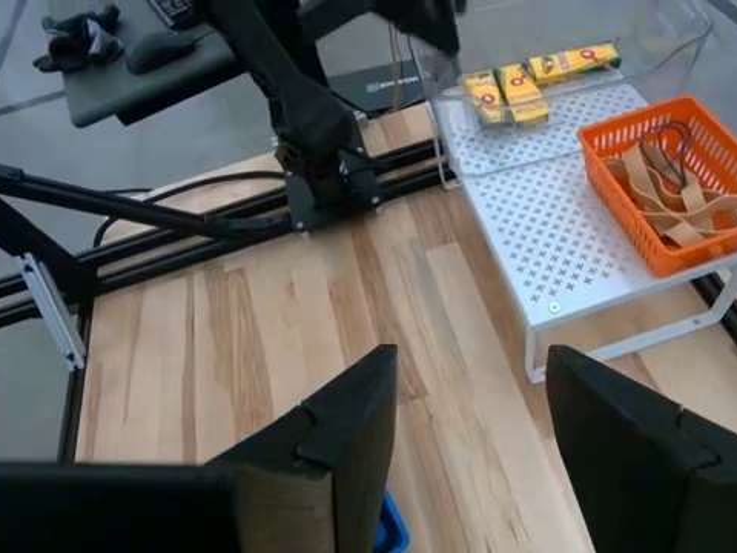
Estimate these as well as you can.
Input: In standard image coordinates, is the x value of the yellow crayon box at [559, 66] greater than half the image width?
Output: yes
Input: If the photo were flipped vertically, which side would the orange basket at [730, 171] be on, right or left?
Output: right
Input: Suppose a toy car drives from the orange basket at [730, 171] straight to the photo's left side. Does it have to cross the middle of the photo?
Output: yes
